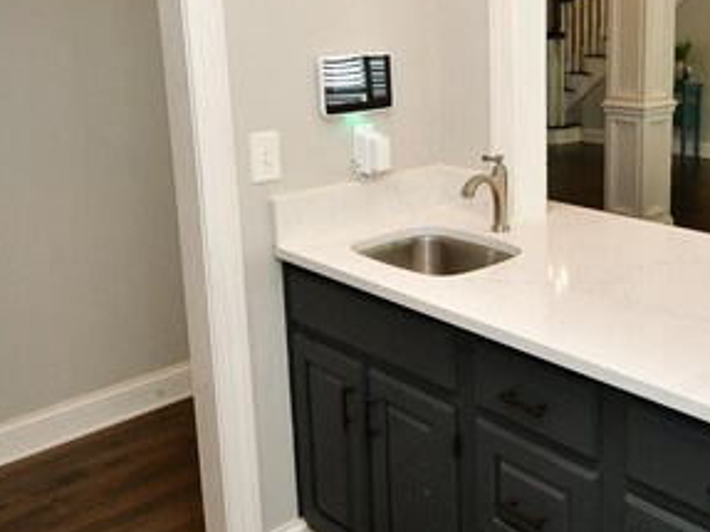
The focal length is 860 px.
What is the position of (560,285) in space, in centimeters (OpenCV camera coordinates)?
(47, 5, 193)

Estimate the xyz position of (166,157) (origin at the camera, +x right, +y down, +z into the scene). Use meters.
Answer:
(-0.71, -0.43, 3.48)

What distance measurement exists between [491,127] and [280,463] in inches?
44.0

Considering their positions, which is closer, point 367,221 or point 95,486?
point 367,221

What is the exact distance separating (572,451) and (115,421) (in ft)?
7.56

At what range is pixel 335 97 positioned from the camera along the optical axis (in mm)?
2376

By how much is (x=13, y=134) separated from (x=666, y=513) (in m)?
2.54

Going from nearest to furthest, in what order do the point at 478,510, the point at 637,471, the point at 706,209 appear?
the point at 637,471 → the point at 478,510 → the point at 706,209

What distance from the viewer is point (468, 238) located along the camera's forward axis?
2.40 meters

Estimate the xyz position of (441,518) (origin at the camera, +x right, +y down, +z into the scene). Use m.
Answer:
(0.21, 0.58, 2.04)

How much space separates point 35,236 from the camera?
3263 millimetres

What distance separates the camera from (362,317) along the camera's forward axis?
84.9 inches

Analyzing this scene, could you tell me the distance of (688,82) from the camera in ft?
25.8

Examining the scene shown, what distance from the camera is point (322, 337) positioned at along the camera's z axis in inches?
91.8

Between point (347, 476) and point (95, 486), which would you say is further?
point (95, 486)

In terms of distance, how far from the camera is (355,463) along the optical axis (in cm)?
231

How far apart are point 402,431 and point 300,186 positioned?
2.39 ft

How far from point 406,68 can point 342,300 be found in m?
0.76

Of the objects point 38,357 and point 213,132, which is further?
point 38,357

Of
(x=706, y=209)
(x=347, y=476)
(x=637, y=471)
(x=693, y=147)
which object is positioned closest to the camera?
(x=637, y=471)

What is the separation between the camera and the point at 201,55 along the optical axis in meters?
2.14

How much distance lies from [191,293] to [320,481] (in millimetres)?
625

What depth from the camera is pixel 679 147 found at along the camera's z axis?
8096 millimetres
